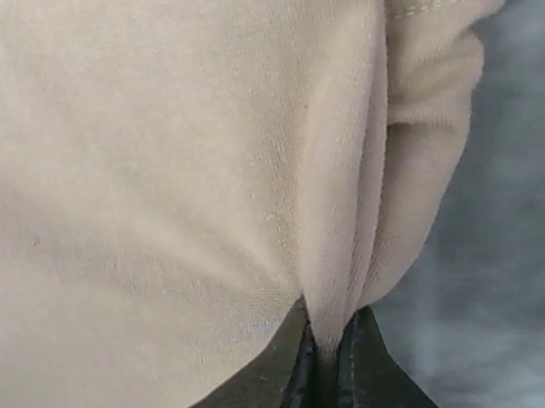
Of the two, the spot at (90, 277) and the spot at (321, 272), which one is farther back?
The spot at (90, 277).
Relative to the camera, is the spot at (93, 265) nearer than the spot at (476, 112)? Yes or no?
No.
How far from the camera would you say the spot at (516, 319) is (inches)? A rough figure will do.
6 inches.
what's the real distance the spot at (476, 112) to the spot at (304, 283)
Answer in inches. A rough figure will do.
2 inches.
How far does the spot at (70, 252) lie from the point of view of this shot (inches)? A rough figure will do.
7 inches.
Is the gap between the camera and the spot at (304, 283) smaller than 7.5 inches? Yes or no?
Yes.
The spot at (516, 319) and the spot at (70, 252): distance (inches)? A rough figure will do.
5 inches.
